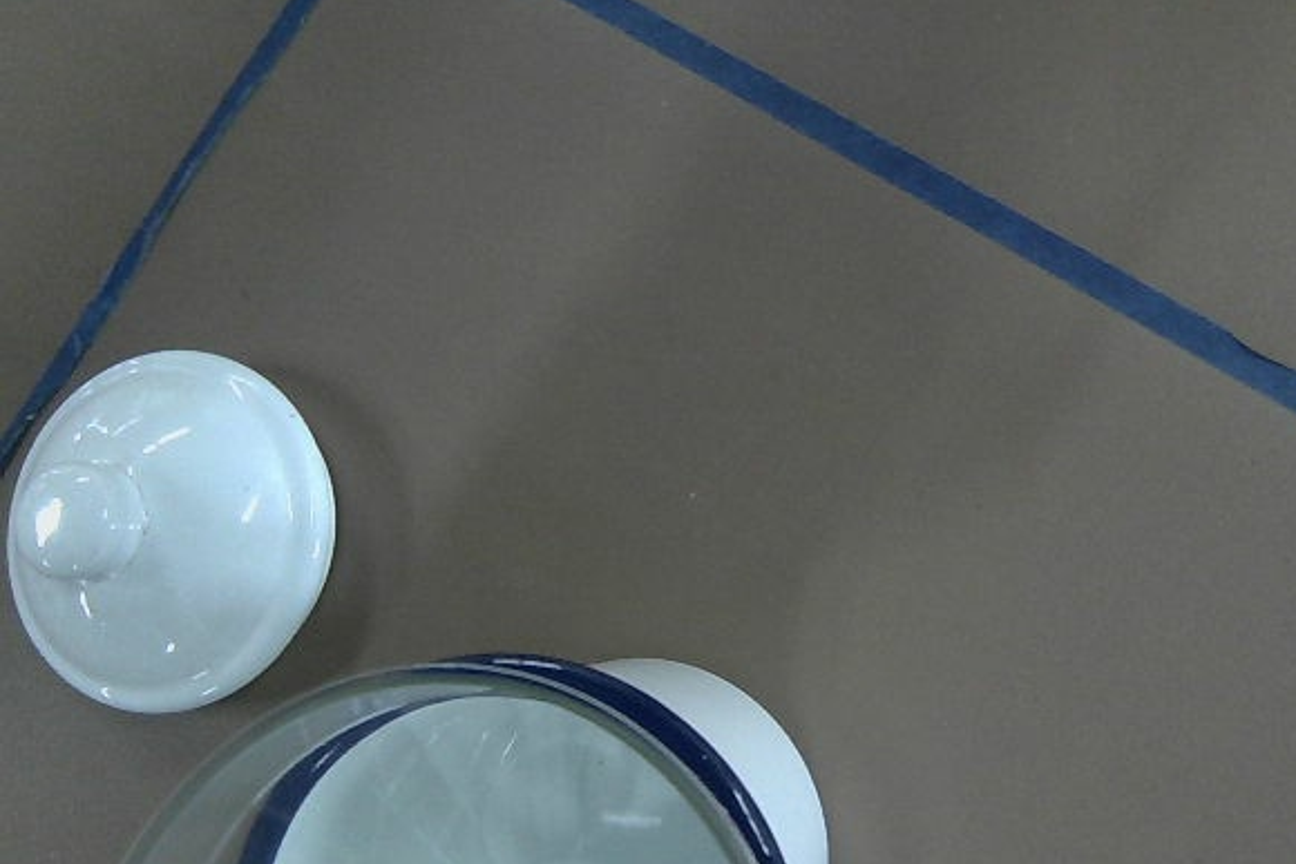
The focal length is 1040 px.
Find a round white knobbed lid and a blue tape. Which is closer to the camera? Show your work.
Round white knobbed lid: at (170, 510), depth ~ 29.0 cm
Blue tape: at (81, 340), depth ~ 33.5 cm
Compare the depths: 29.0 < 33.5
Closer: round white knobbed lid
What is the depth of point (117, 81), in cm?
34.4
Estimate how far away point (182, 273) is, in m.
0.33
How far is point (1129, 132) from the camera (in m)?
0.27
